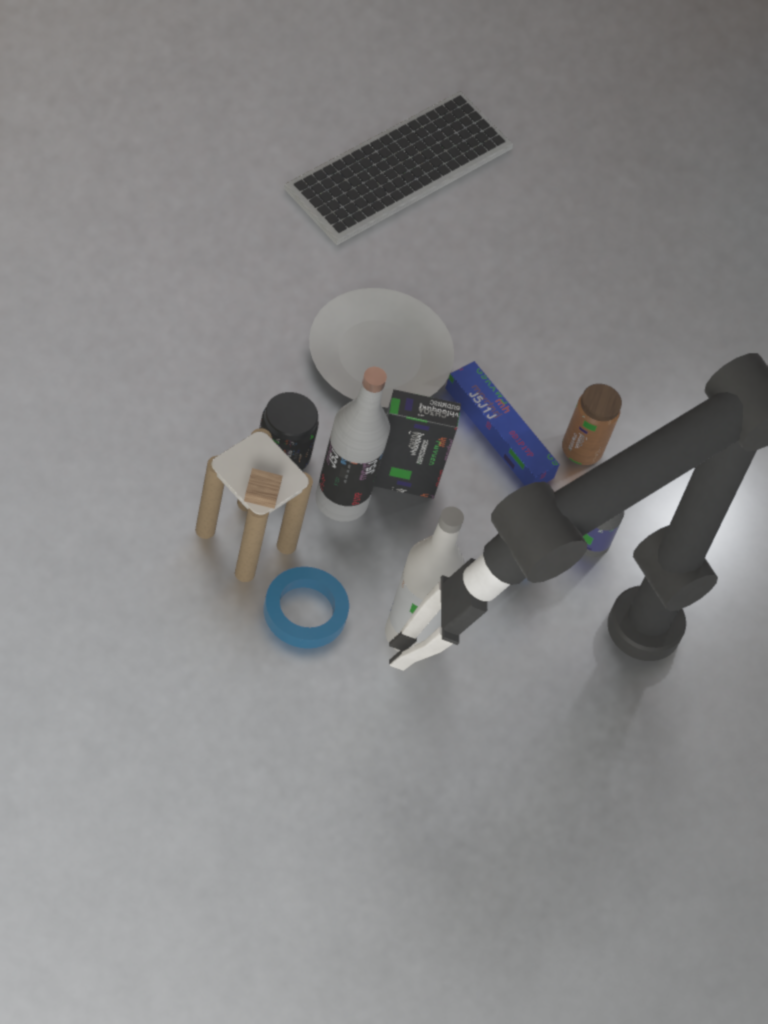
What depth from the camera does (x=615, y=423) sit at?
3.498 metres

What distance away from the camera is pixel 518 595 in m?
3.437

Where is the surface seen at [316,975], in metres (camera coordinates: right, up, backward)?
(-0.085, -0.581, -3.091)

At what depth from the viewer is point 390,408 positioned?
334.7cm

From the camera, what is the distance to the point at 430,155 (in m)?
3.818

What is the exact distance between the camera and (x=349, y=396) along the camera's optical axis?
354.4cm

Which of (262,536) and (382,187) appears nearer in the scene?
(262,536)

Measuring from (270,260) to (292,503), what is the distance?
52.4 cm

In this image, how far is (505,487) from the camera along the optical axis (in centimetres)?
353.0

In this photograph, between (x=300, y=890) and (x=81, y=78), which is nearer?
(x=300, y=890)

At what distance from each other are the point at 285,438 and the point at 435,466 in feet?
0.699

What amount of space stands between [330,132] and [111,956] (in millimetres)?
1401

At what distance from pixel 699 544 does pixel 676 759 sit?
0.329 m

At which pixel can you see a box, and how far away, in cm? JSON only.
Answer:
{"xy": [501, 425], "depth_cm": 353.9}

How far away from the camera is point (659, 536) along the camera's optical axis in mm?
3277

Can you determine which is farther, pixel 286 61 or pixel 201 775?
pixel 286 61

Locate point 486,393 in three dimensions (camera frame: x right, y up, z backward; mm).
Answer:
(148, 171, -3565)

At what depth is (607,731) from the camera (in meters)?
3.344
